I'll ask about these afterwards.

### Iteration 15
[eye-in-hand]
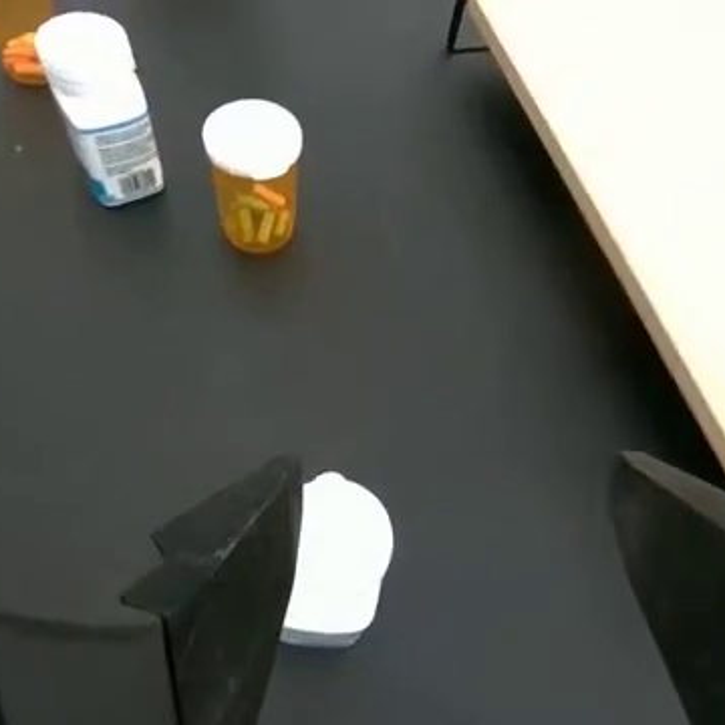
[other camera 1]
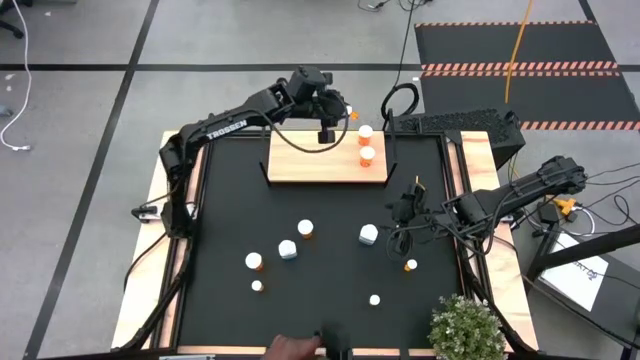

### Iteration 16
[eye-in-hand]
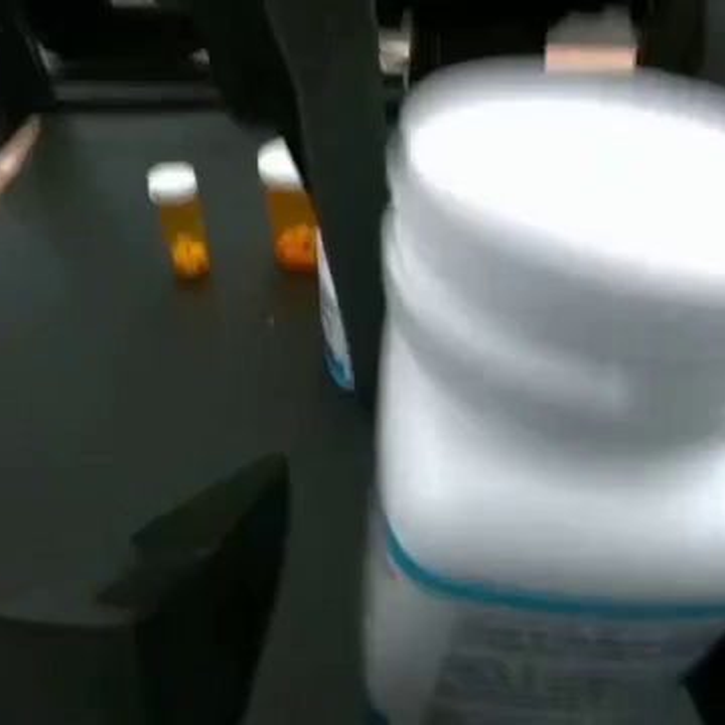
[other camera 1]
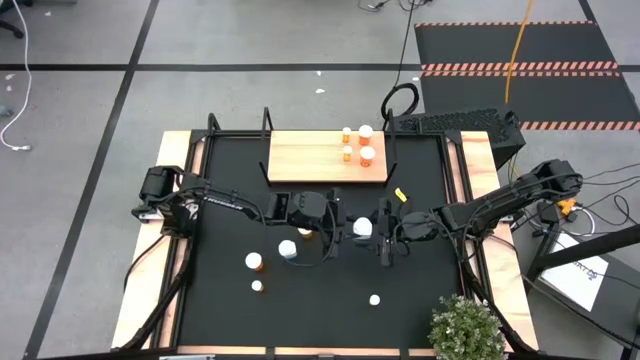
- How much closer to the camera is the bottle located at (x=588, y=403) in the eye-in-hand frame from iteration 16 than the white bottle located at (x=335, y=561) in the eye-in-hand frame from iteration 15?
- 14.6 cm
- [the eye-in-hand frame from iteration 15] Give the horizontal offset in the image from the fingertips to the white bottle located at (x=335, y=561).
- Left 2.8 cm
